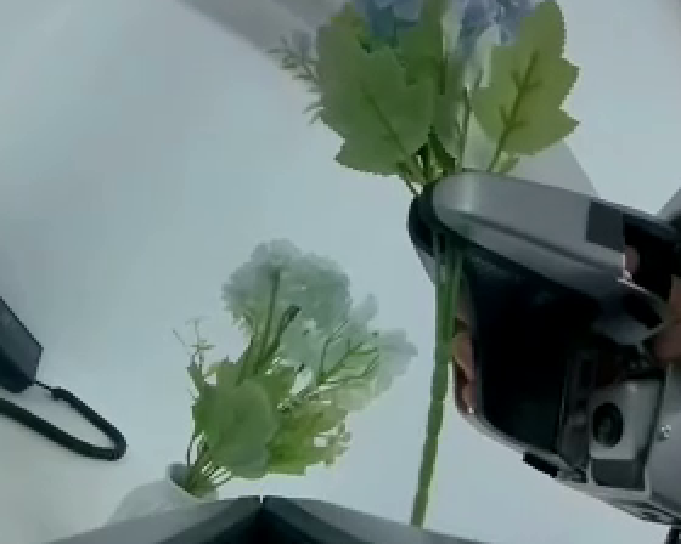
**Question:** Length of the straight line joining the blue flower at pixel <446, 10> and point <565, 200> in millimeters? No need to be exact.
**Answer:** 102 mm

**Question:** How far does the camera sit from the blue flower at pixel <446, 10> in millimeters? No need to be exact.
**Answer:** 159 mm

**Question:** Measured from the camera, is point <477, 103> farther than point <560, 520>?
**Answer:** No

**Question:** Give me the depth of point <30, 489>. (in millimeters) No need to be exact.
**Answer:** 201 mm

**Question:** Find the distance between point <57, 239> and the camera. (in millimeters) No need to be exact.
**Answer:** 401 mm

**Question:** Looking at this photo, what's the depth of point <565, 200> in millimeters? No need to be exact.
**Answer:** 139 mm

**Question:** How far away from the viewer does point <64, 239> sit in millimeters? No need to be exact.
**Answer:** 406 mm

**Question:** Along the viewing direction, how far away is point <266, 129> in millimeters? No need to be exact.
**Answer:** 527 mm

